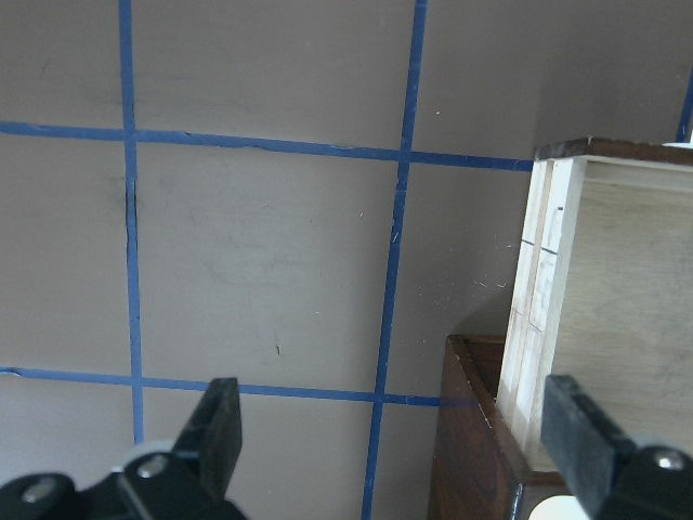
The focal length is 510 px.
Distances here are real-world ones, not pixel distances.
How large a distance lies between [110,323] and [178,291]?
7.3 centimetres

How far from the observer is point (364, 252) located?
0.46 metres

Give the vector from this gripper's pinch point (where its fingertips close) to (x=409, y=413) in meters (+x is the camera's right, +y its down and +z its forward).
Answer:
(0.043, 0.115, 0.344)

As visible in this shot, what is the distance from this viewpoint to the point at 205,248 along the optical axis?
0.46 m

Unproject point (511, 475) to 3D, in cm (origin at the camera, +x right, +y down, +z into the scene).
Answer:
(9.1, 12.6, 29.5)

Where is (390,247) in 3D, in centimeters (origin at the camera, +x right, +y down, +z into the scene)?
(3.2, -1.0, 46.1)

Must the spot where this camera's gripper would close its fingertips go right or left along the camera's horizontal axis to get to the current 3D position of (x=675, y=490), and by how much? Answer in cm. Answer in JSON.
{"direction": "right", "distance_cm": 4.4}

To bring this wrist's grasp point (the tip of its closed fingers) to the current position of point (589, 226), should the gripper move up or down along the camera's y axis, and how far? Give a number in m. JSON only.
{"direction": "up", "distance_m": 0.060}

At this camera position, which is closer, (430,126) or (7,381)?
(430,126)

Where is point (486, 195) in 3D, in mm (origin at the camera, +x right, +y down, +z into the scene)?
(117, -56, 449)

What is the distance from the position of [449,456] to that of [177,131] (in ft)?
1.21

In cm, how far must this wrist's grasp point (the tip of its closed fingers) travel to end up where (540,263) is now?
19.4

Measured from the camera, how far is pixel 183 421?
50.5 centimetres

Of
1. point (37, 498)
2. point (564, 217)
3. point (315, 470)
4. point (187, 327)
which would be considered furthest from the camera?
point (315, 470)

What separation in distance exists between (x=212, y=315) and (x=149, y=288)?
6.2 centimetres

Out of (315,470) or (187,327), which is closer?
(187,327)

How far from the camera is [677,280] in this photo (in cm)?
34.2

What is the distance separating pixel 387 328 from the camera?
48.1 centimetres

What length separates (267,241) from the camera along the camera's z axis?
0.46m

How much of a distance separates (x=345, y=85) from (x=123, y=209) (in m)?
0.22

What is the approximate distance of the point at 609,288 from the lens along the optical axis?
1.127 feet

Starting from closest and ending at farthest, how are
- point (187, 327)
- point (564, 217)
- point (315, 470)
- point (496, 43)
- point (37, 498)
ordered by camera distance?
point (37, 498), point (564, 217), point (496, 43), point (187, 327), point (315, 470)

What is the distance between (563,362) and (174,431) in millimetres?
375

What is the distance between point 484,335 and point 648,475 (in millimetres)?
395

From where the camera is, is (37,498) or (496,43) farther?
(496,43)

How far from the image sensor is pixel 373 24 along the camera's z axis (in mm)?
413

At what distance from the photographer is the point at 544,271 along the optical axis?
31.1 centimetres
